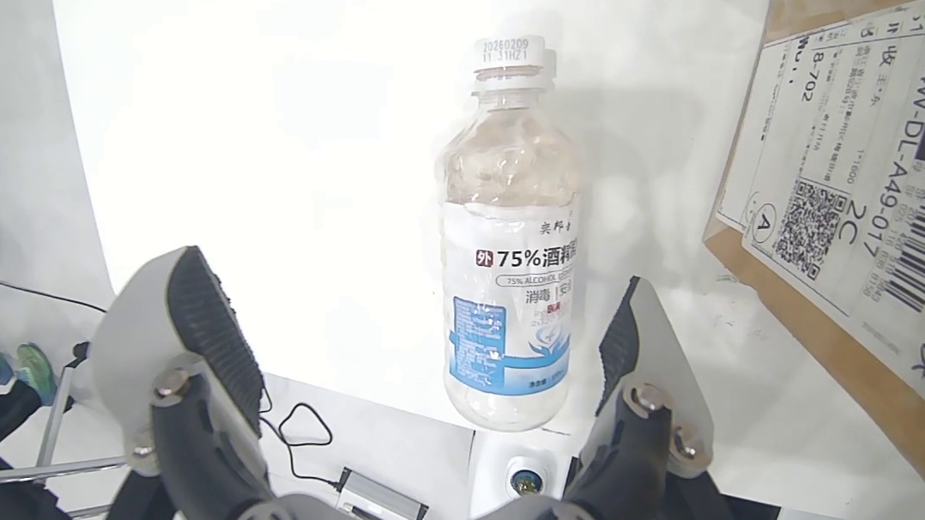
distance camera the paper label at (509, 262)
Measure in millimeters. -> 163
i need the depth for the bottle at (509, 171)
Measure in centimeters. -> 15.4
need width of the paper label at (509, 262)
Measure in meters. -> 0.055
